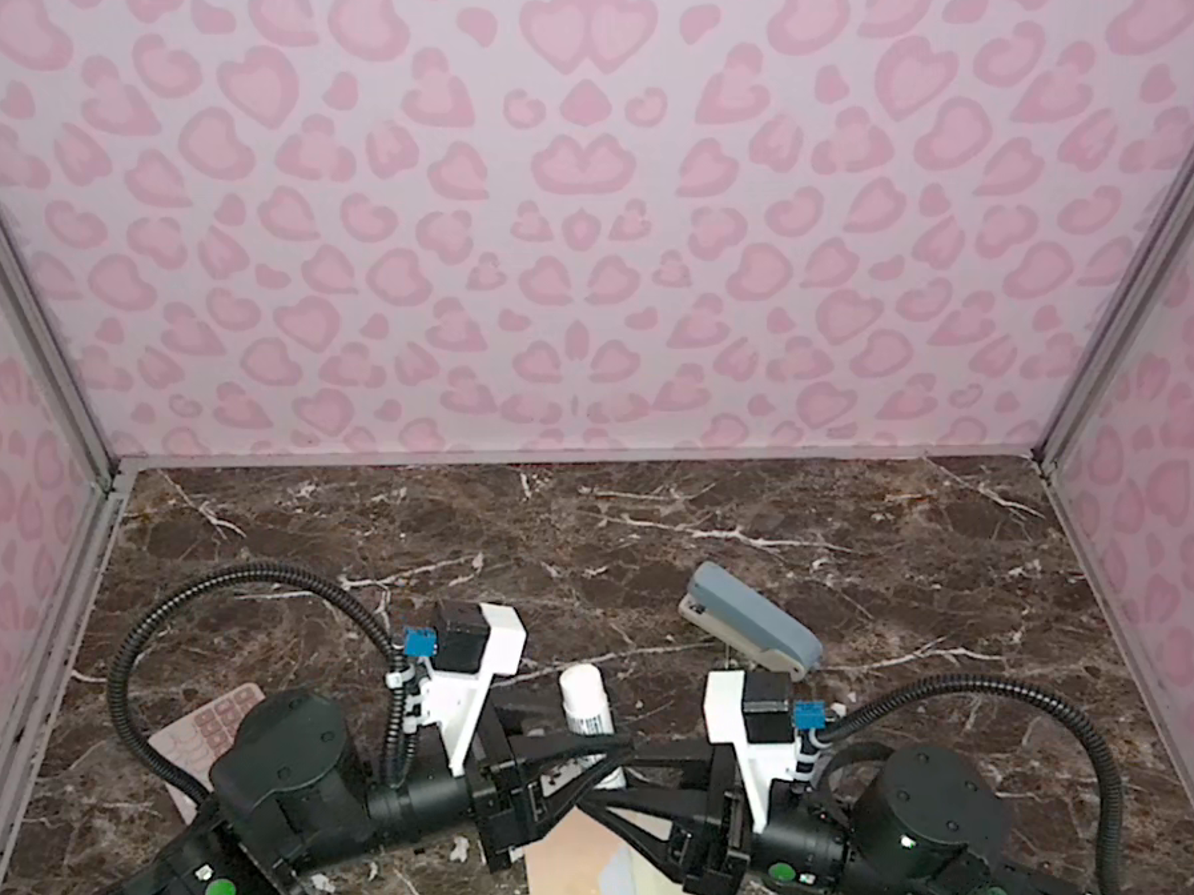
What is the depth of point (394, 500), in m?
1.194
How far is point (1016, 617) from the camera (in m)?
1.081
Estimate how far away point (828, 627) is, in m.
1.067
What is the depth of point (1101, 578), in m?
1.170
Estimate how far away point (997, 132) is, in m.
0.959
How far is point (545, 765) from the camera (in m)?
0.559
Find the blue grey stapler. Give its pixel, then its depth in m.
(716, 601), 1.033 m
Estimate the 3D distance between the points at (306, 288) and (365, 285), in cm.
6.4
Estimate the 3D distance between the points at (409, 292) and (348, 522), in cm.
27.6
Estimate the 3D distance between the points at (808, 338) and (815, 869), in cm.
72.6
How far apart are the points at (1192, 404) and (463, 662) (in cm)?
89.7
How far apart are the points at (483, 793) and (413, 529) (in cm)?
66.3
